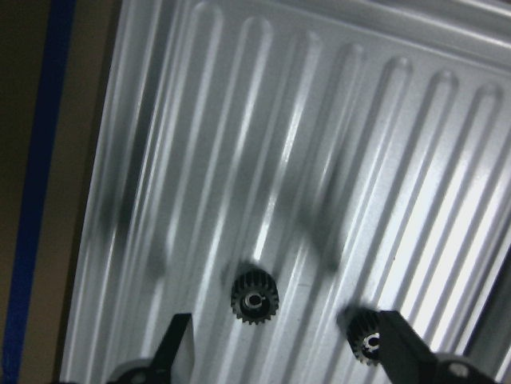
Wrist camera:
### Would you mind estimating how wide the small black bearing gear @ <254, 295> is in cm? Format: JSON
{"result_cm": 2.1}

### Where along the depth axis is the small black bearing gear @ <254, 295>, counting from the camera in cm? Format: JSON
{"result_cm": 16.8}

